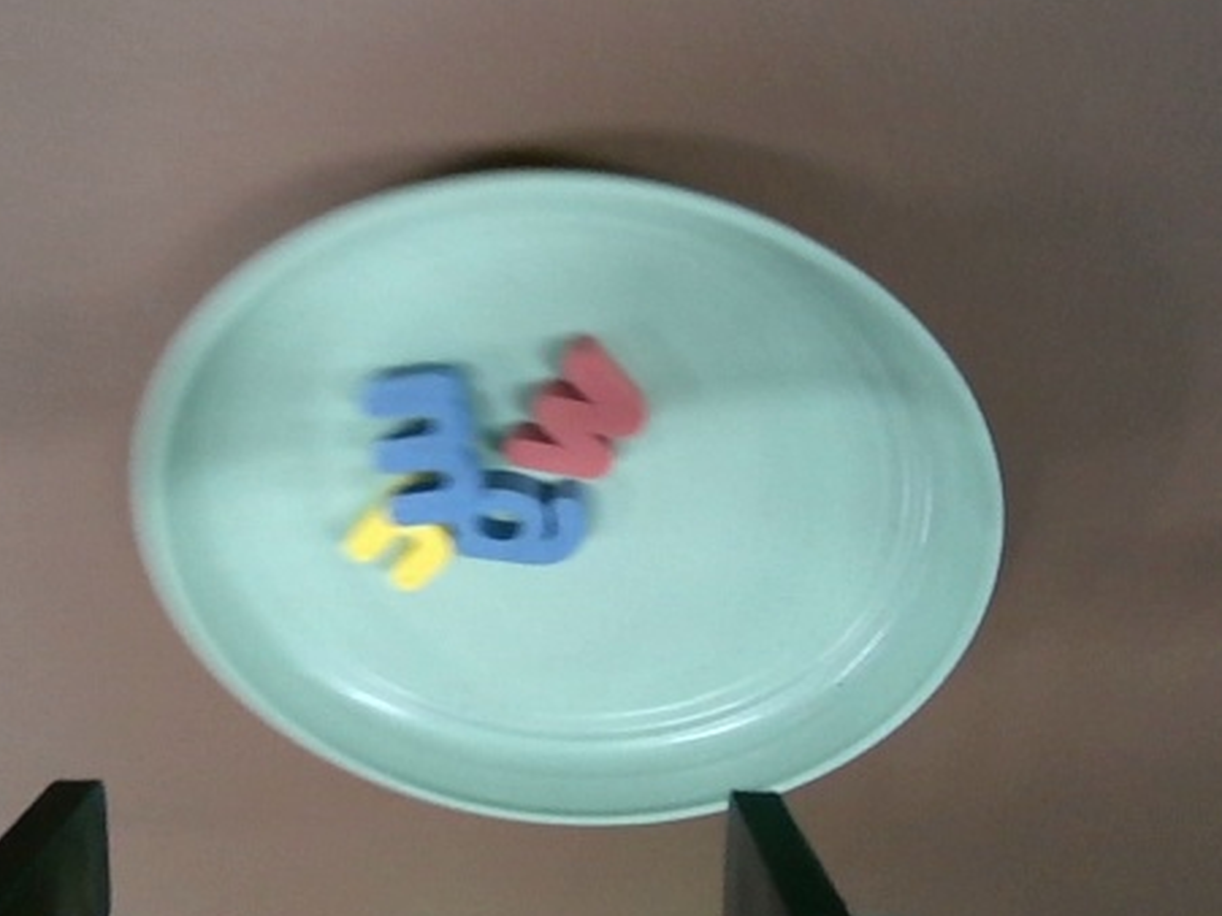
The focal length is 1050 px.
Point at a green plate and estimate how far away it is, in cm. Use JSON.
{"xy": [781, 575], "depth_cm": 27.1}
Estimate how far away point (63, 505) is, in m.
0.29
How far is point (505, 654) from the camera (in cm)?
30.1
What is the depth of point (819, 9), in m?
0.20
